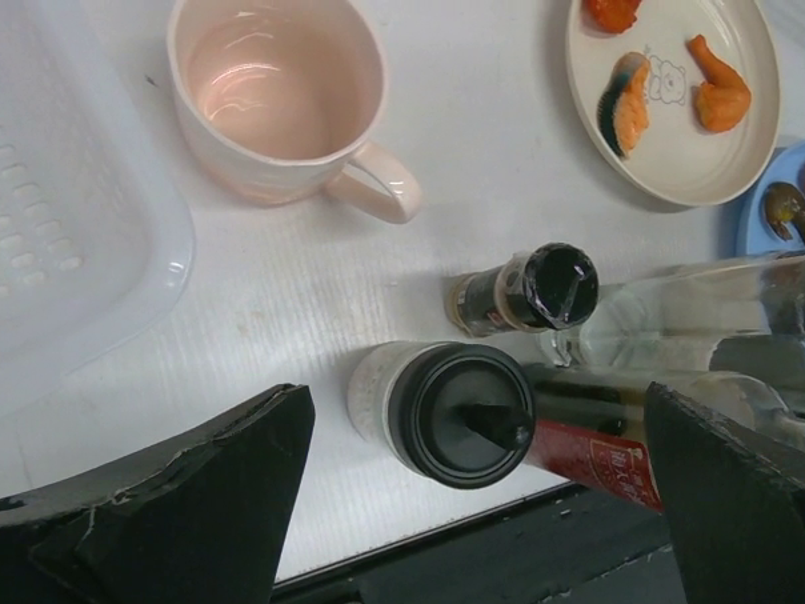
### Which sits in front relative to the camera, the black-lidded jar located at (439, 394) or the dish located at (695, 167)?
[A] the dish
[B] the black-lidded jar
B

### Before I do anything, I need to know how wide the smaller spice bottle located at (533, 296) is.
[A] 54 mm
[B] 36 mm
B

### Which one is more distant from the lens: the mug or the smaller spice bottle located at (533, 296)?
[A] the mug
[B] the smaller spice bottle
A

